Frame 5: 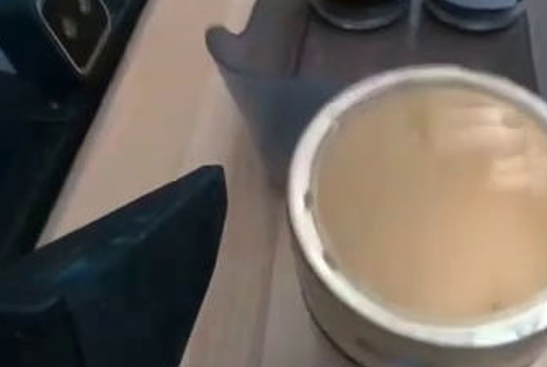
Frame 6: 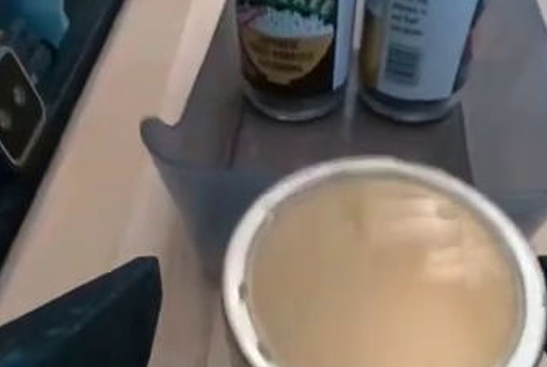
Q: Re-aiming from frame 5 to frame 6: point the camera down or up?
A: Up.
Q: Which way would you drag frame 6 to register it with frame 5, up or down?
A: Up.
